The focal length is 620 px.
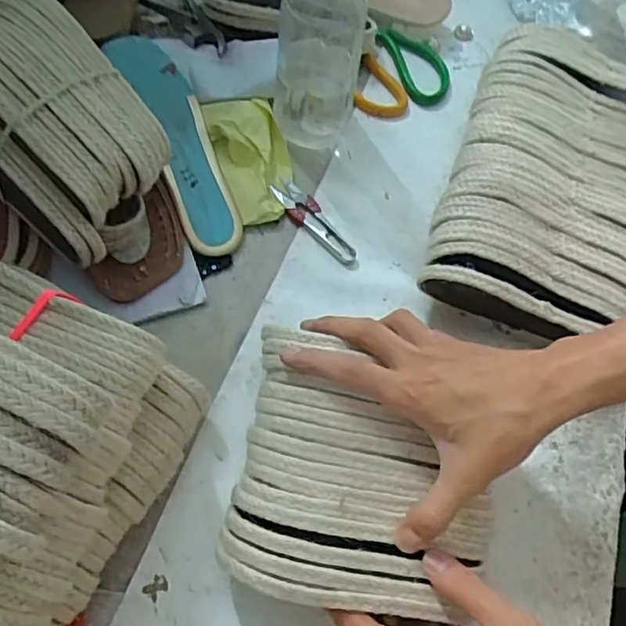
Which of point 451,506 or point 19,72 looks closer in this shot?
point 451,506

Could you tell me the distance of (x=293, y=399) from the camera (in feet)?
1.338

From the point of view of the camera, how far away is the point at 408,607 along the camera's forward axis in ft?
1.224

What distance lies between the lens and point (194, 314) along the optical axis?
0.498m

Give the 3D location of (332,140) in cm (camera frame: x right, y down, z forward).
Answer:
(1.8, -15.9, 57.1)

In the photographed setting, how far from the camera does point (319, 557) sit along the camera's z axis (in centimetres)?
36.9

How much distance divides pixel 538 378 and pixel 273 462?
16.9cm

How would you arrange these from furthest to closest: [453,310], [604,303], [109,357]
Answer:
[453,310]
[604,303]
[109,357]

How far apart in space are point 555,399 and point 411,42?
435 millimetres

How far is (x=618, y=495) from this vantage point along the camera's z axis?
45.6 cm

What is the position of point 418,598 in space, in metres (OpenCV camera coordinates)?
(0.064, 0.172, 0.375)

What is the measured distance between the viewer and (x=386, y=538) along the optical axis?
0.383m

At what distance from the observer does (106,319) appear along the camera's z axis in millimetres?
354

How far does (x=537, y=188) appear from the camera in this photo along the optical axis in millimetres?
478

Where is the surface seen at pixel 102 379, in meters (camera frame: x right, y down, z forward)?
(-0.116, 0.037, 0.343)

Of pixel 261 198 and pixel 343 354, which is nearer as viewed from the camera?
pixel 343 354

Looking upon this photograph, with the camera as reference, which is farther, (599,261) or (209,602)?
(599,261)

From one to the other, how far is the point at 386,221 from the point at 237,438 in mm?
226

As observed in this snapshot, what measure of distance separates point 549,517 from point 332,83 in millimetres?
403

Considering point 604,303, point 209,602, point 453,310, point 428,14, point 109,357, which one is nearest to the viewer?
point 109,357

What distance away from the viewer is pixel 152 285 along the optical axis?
496 mm

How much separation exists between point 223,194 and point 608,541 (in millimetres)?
398

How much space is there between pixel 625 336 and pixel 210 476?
0.287m
